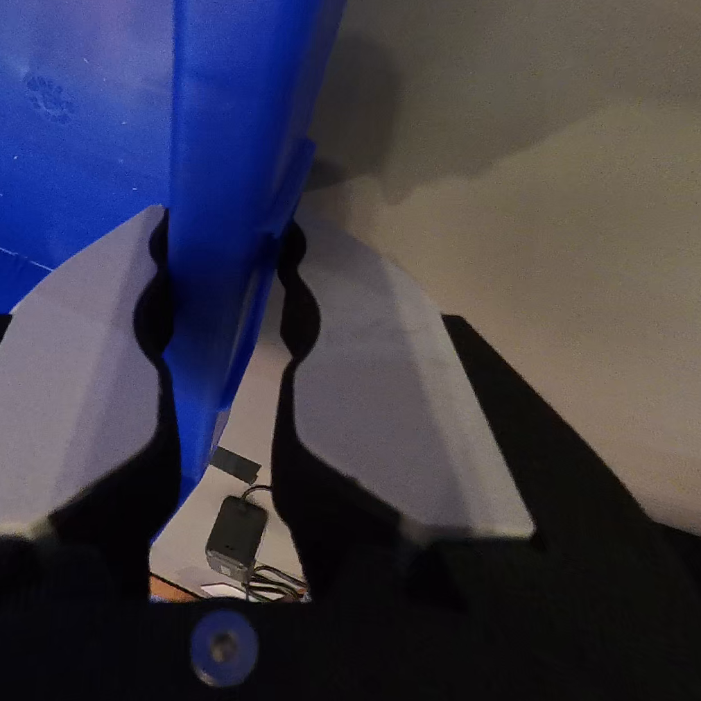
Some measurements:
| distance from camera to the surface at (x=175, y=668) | 2.0 inches |
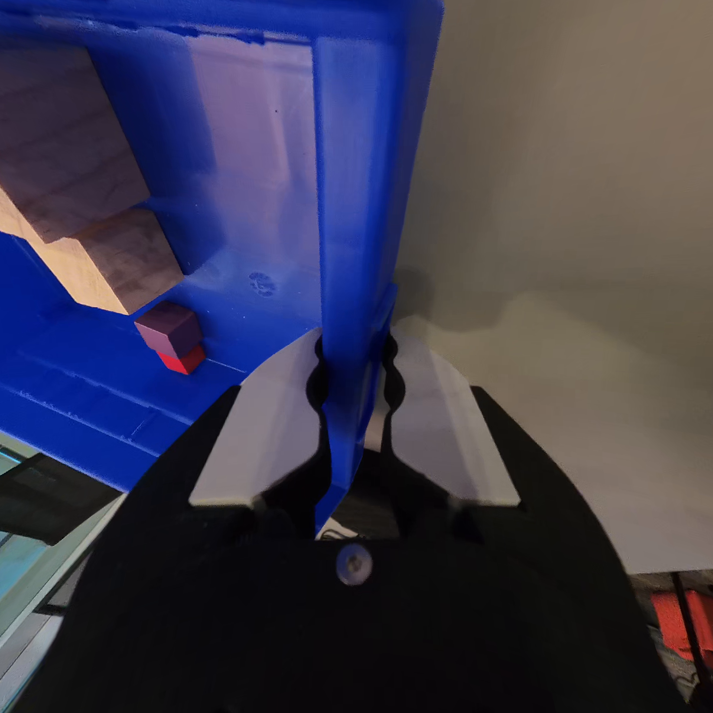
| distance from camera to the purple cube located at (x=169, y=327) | 7.2 inches |
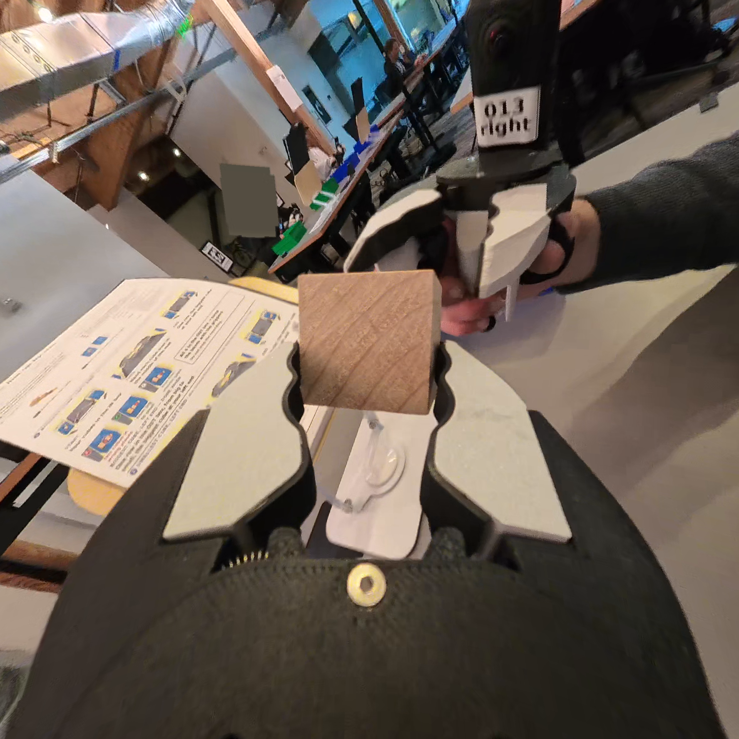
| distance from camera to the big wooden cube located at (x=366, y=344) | 4.4 inches |
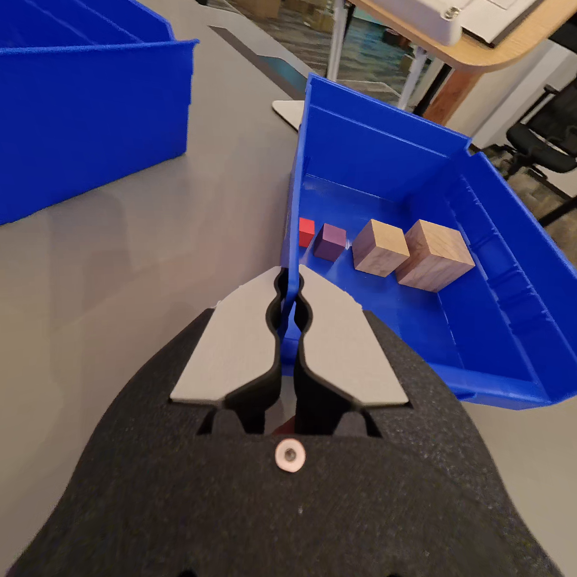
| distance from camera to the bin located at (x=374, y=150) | 12.0 inches |
